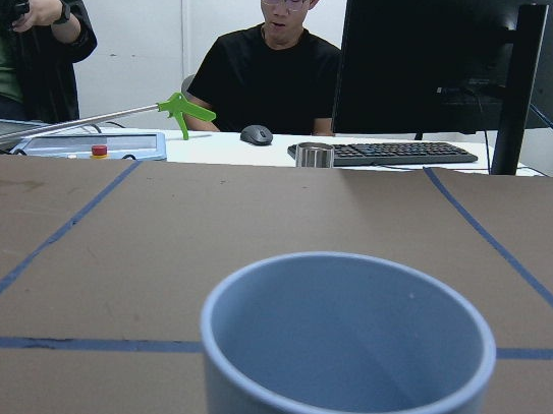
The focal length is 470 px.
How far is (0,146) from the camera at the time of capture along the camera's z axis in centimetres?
100.3

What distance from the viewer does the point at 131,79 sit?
2.495 m

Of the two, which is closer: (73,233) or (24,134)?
(73,233)

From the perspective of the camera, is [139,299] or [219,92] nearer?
[139,299]

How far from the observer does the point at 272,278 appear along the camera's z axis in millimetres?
159

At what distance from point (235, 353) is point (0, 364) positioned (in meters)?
0.183

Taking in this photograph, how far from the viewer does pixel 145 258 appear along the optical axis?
0.390 metres

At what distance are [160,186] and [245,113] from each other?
1028mm

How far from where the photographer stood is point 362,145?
117.4cm

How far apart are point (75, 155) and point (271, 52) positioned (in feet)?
2.641

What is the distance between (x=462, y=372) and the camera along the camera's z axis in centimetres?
13.2

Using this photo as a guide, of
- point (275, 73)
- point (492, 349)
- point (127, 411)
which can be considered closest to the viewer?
point (492, 349)

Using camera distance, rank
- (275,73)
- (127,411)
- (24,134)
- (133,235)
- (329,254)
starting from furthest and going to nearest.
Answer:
(275,73), (24,134), (133,235), (127,411), (329,254)

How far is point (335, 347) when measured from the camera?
0.175 metres

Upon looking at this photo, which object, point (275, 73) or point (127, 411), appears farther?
point (275, 73)

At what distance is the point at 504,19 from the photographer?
29.04 inches

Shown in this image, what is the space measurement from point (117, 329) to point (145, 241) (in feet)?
0.431

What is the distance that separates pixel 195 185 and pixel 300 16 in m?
1.076

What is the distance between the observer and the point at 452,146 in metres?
1.222

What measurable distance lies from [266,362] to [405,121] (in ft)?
2.140

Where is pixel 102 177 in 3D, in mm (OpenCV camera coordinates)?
(-214, -36, 587)

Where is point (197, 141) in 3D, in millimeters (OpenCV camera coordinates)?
(-204, -167, 1218)

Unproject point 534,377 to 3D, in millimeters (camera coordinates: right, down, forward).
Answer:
(149, 99, 266)
